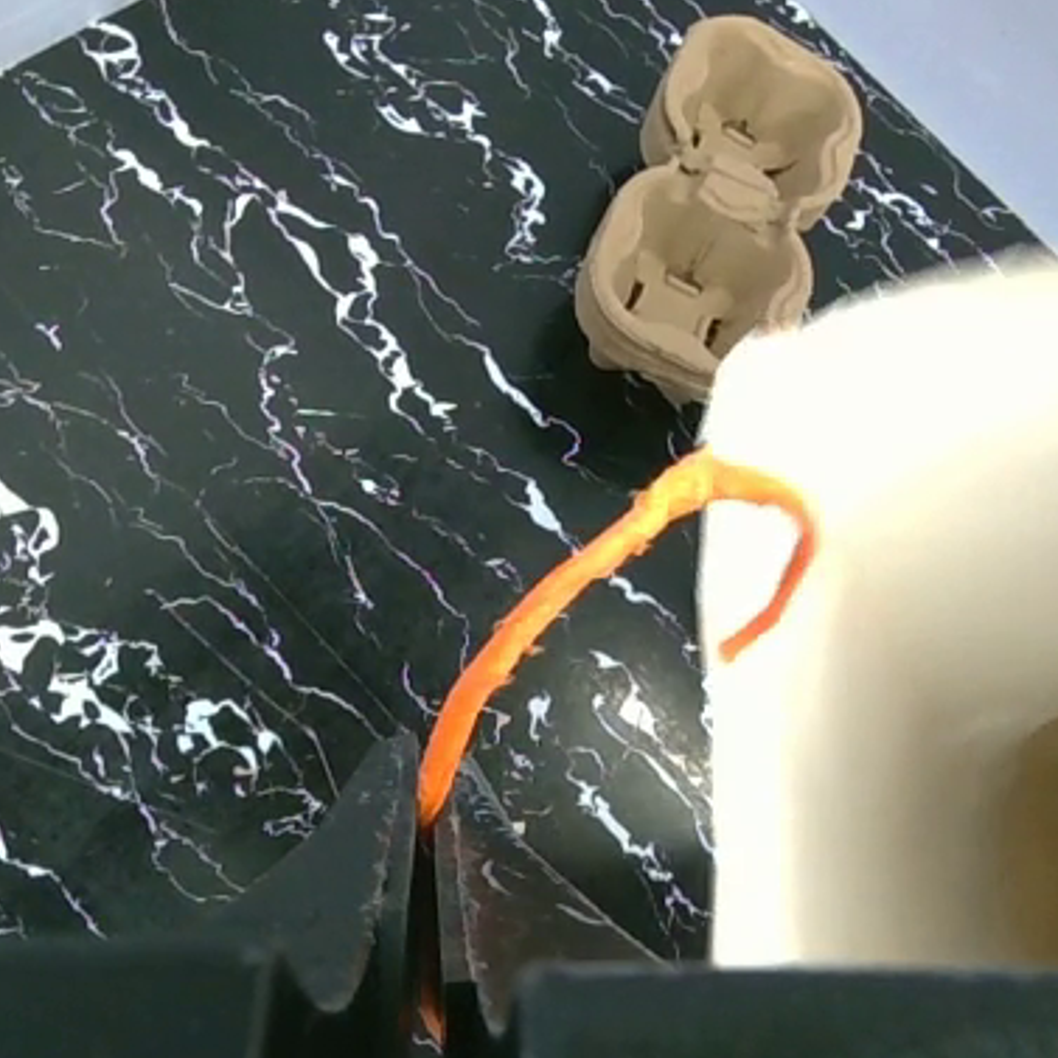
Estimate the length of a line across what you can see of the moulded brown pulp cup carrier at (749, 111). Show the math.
Real size ~ 10.8 cm
Edges: (666, 76), (854, 157)
Apparent size = sqrt((854 - 666)**2 + (157 - 76)**2) = 205 px
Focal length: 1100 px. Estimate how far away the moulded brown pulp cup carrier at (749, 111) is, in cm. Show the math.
Distance = focal length * real size / apparent size = 1100 * 10.8 / 205 = 58.0 cm
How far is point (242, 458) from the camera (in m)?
0.511
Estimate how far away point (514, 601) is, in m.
0.519
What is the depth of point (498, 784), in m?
0.495
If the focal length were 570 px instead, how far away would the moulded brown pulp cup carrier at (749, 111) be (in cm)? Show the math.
Distance = focal length * real size / apparent size = 570 * 10.8 / 205 = 30.0 cm
